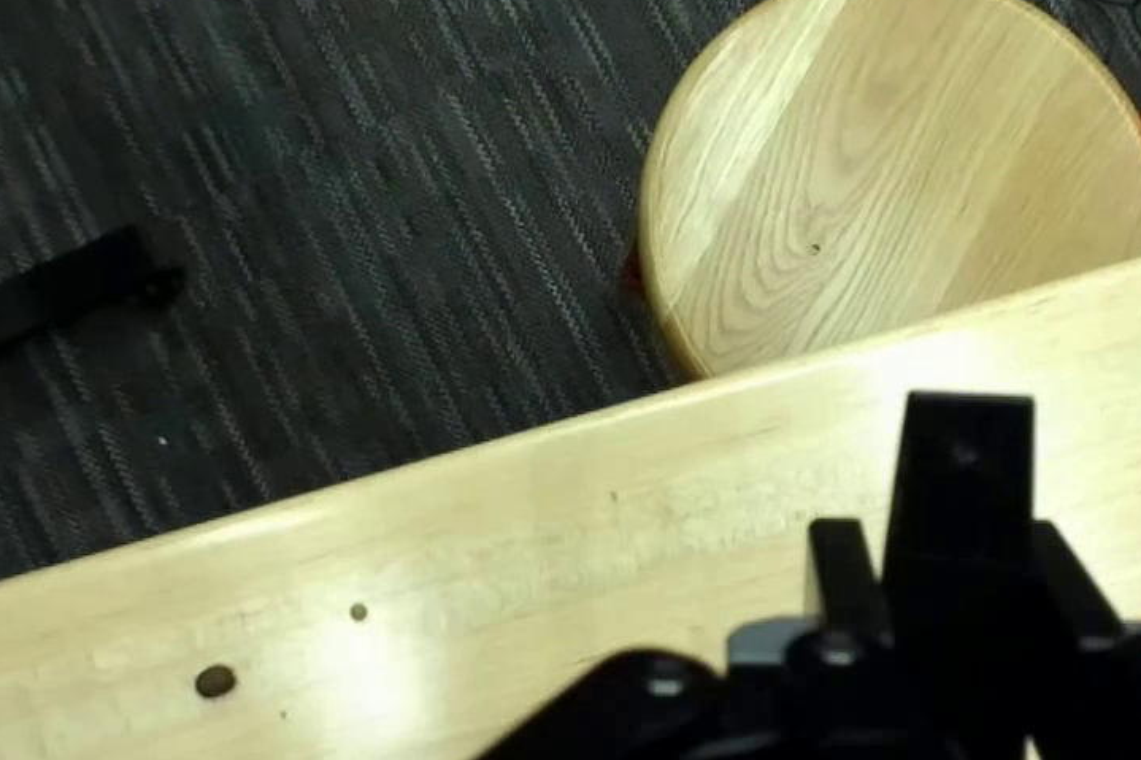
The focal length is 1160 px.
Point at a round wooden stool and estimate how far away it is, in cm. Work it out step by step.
Pixel: (905, 189)
Edge pixels: (638, 218), (1112, 77)
Span in the image = sqrt((1112 - 638)^2 + (218 - 77)^2) = 495 px
Actual span ≈ 32.2 cm
Distance = focal length * actual span / span in the image = 1160 * 32.2 / 495 = 75.5 cm
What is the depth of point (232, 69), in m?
1.385
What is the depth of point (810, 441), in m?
0.366
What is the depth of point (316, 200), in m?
1.379
